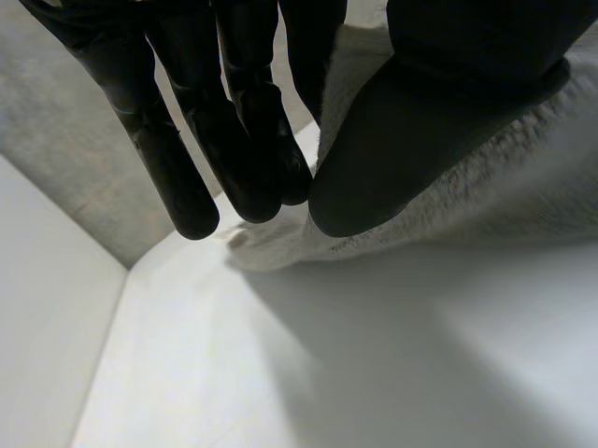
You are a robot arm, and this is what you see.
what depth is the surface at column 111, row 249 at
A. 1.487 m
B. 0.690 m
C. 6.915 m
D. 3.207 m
B.
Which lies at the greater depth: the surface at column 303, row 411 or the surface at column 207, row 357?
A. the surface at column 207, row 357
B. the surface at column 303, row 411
A.
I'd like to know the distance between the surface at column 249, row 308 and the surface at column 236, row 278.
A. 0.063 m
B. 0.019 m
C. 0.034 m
A.
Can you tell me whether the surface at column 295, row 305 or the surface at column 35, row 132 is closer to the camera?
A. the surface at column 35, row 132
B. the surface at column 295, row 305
B.
